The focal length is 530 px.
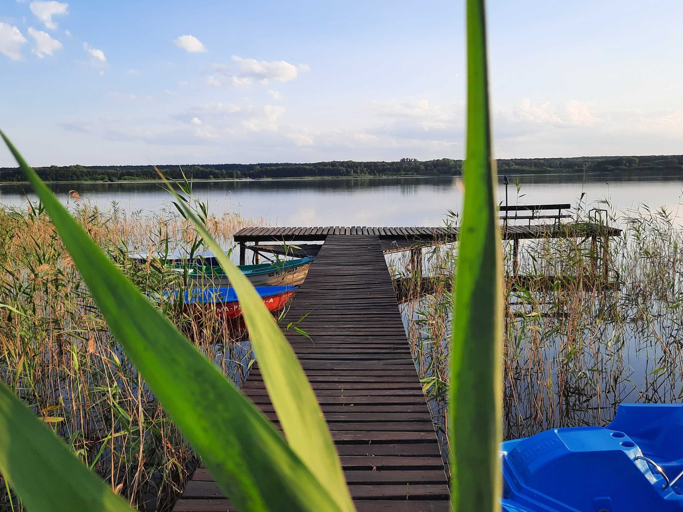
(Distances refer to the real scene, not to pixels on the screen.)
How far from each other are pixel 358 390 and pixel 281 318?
1.62 meters

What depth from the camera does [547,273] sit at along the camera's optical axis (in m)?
7.88

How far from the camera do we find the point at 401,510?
7.99 feet

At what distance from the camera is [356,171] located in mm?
61906

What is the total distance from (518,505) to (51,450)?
2.93 metres

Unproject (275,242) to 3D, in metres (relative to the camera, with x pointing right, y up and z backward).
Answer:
(-1.53, 0.33, -12.17)

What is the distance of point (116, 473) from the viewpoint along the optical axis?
389 cm

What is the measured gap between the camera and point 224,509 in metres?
2.44

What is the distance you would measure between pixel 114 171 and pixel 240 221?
35383 millimetres

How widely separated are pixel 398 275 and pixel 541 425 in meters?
5.18

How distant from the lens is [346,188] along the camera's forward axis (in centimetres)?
5035

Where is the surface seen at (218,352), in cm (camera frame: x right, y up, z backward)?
(-134, -105, -580)

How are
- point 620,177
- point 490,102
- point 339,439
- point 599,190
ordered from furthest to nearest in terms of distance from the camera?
point 620,177 → point 599,190 → point 339,439 → point 490,102

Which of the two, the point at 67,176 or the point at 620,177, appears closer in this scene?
the point at 67,176

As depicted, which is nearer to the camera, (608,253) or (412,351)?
(412,351)

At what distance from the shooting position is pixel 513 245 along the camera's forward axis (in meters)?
10.9

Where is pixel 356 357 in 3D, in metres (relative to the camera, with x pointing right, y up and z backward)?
(0.13, -0.85, -4.43)

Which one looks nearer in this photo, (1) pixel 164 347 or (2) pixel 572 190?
(1) pixel 164 347

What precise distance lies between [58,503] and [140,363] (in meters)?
0.09

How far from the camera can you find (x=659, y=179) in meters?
47.1

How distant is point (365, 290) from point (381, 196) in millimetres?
31417

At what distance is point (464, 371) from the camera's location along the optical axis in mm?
332

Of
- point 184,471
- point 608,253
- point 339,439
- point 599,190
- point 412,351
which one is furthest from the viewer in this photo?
point 599,190
